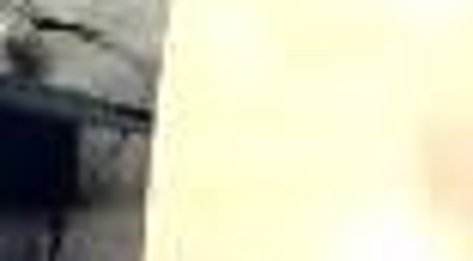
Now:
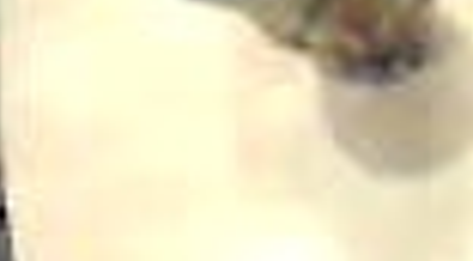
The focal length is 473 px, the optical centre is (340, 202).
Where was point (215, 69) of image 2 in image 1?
out of view
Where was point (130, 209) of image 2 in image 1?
[274, 105]
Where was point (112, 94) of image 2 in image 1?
out of view
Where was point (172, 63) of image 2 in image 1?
out of view
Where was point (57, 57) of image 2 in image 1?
out of view
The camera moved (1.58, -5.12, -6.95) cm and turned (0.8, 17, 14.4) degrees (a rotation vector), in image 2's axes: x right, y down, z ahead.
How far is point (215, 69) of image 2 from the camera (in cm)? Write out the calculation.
In image 1: out of view, so can't triangulate
Estimated depth: about 38.0 cm
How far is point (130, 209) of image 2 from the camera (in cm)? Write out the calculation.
In image 1: (274, 105)
Lens distortion: too large to triangulate
Estimated depth: about 41.7 cm
